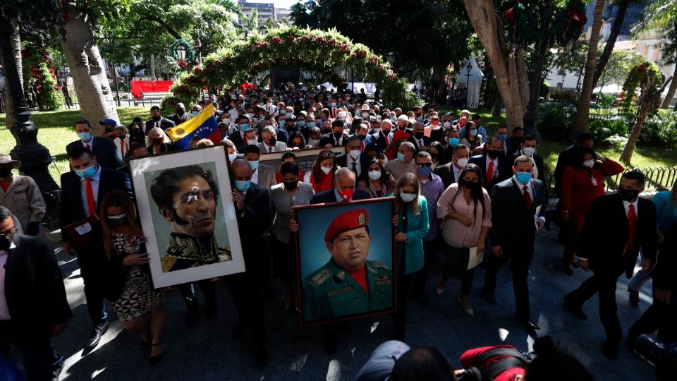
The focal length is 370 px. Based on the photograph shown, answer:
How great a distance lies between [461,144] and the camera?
5.66m

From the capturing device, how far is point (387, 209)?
3617 mm

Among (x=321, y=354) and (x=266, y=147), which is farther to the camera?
(x=266, y=147)

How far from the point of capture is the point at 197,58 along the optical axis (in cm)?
2881

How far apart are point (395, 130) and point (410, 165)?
126 inches

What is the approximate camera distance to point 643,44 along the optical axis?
6638 centimetres

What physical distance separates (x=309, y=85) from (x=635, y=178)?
32.7m

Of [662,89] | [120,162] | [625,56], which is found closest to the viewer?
[120,162]

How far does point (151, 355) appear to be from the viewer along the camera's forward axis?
3.74 m

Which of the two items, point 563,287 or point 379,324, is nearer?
point 379,324

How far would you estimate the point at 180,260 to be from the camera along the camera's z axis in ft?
11.1

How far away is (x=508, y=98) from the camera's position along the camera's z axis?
38.5 feet

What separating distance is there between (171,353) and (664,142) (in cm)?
1858

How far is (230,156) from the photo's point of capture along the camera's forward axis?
18.1 feet

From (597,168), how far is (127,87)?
56.1 m

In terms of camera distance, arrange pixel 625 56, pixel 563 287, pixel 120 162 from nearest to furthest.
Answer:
pixel 563 287 < pixel 120 162 < pixel 625 56

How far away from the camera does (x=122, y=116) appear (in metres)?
21.6

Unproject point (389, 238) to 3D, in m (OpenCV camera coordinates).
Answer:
(0.51, 0.48, 3.70)

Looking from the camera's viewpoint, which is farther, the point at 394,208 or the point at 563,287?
the point at 563,287

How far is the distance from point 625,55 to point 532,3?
43578 millimetres

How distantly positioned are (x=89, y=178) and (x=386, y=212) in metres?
3.17

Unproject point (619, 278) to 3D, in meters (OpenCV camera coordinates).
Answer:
(4.16, 1.30, 5.47)

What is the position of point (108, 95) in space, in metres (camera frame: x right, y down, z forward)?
(-7.12, -2.93, 11.44)
